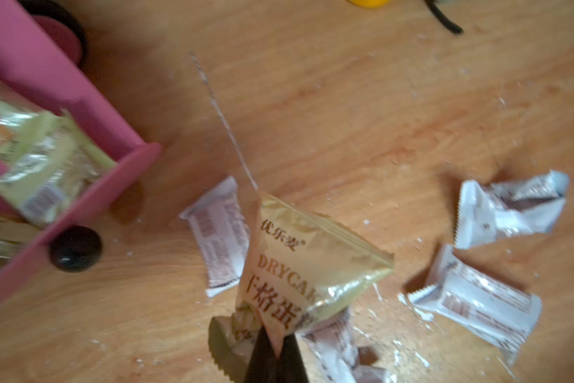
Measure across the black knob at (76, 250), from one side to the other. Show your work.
Actual size ≈ 2.8 cm
Edge pixels: (63, 232), (88, 267)
Size in the image = √((88 - 63)² + (267 - 232)²) = 43 px
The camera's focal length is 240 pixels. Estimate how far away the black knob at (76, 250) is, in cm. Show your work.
Distance from the camera = focal length × actual size / size in the image = 240 × 2.8 / 43 = 15.6 cm
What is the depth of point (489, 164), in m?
0.210
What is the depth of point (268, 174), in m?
0.213
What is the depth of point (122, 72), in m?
0.227
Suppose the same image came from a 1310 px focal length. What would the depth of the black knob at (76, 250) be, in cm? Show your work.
Distance from the camera = focal length × actual size / size in the image = 1310 × 2.8 / 43 = 85.3 cm
